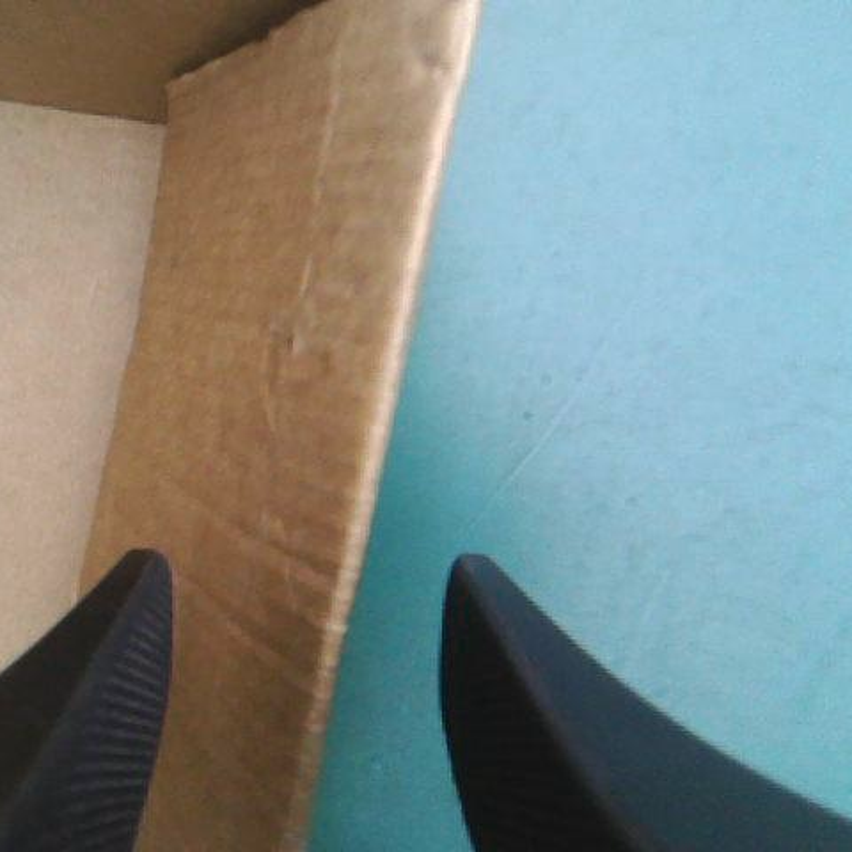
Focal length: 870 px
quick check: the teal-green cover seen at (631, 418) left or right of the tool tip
Horizontally, the teal-green cover seen at (631, 418) is offset from the gripper to the right.

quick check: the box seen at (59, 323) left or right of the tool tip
Horizontally, the box seen at (59, 323) is offset from the gripper to the left.

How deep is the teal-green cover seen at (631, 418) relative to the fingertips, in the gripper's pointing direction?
The teal-green cover seen at (631, 418) lies ahead of the gripper tips, along the gripper axis, by 3.6 in.

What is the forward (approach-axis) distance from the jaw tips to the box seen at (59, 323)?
Projected onto the approach axis, the distance from the fingertips to the box seen at (59, 323) comes to 4.4 in.

